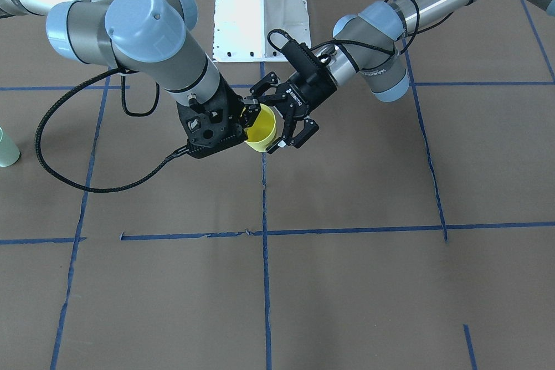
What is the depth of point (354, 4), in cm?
113.0
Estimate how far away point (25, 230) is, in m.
0.815
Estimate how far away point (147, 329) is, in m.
0.748
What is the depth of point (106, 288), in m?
0.776
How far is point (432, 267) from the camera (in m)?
0.819
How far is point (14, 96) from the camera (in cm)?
95.4
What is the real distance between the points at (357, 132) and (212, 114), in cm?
50.0
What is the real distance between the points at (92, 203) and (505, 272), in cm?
91.0
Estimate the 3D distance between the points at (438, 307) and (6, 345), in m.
0.847
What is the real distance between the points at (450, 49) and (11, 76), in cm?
116.7
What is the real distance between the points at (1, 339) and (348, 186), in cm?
76.2
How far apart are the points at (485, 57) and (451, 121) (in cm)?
25.5
